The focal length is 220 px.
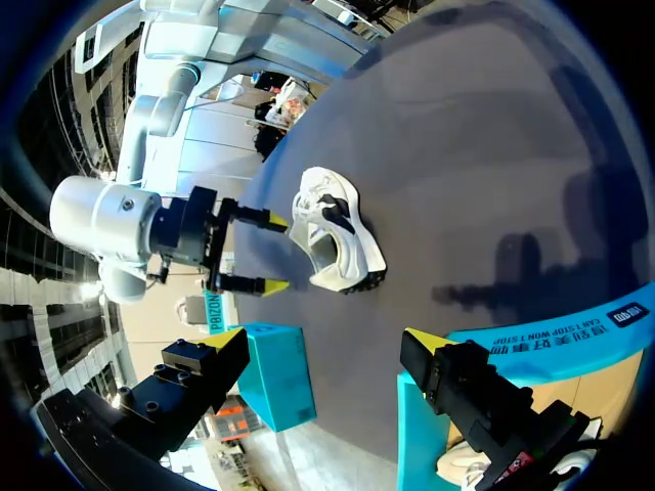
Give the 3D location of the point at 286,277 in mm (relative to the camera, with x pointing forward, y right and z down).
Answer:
(644, -120, 82)

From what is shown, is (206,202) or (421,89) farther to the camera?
(421,89)

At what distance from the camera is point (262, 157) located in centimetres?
262.8

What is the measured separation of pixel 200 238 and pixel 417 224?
0.980 ft

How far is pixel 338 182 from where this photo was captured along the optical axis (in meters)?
0.41

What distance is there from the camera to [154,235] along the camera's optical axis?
0.637 ft

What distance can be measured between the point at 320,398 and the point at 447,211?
553 mm

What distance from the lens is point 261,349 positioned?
0.48 meters

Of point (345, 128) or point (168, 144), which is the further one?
point (168, 144)

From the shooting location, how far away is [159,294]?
1786 millimetres

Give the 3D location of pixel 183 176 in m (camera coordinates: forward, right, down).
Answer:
(1.899, -1.554, -0.814)

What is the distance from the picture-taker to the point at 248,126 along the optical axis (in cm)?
251.1

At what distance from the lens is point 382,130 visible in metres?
0.36

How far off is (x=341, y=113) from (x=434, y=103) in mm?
253

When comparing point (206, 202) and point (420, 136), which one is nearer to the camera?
point (206, 202)

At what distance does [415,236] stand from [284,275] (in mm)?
440

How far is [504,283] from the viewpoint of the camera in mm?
204

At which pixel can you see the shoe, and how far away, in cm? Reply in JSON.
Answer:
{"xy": [334, 231], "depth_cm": 34.3}
